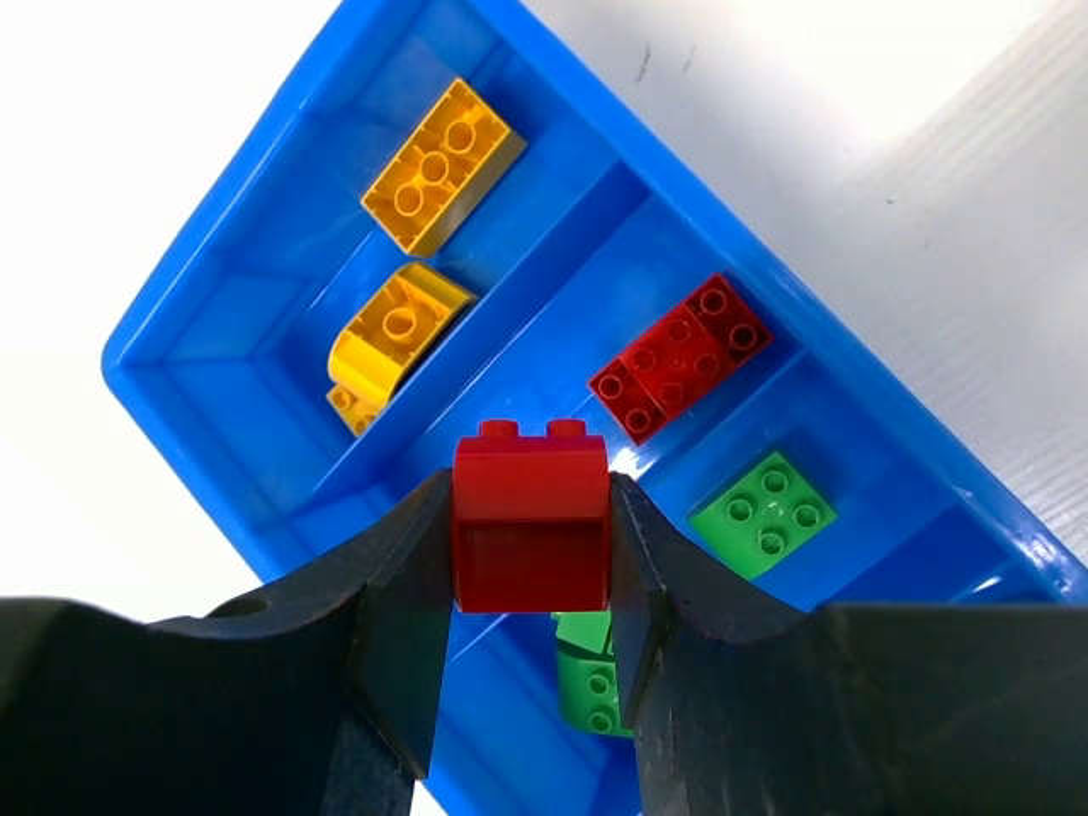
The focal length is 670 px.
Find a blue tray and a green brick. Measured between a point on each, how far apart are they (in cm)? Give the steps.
Blue tray: pixel (599, 230), depth ≈ 24.9 cm
Green brick: pixel (772, 510), depth ≈ 23.7 cm
Gap in the image plane ≈ 12.0 cm
Depth gap = 24.9 - 23.7 = 1.2 cm
Straight-line distance = √(gap in the image plane² + depth gap²) = √(12.0² + 1.2²) = 12.1 cm
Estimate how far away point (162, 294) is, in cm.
23.7
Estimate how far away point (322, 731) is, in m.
0.064
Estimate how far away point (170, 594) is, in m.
0.360
